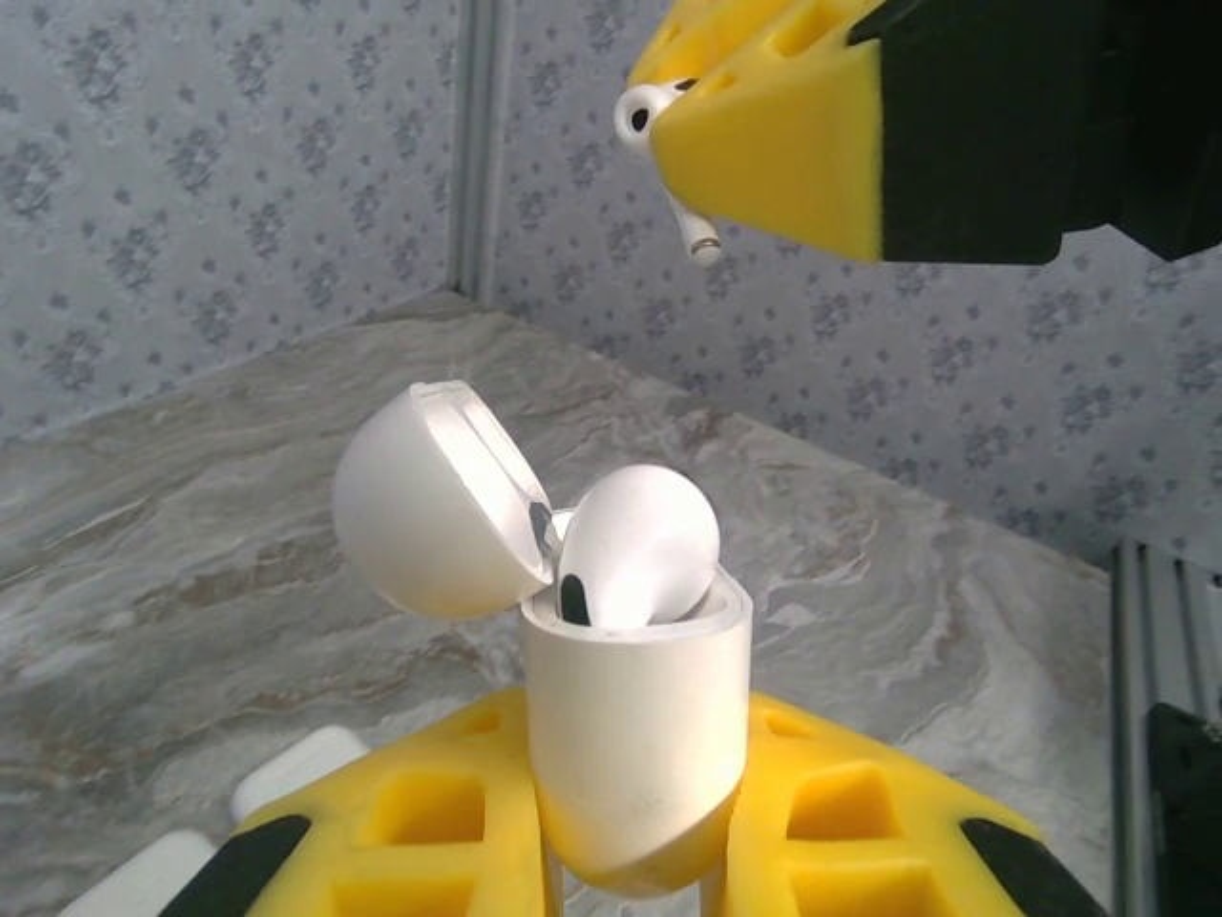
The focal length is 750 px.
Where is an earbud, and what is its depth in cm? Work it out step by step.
Position in the image: (642, 539)
Edge pixels: (562, 547), (718, 547)
Size in pixels = 718 − 562 = 156 px
Actual size ≈ 1.5 cm
Distance from the camera = focal length × actual size ÷ size in pixels = 750 × 1.5 ÷ 156 = 7.2 cm
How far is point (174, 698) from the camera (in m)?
0.38
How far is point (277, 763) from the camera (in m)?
0.34
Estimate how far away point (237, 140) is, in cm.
59.1
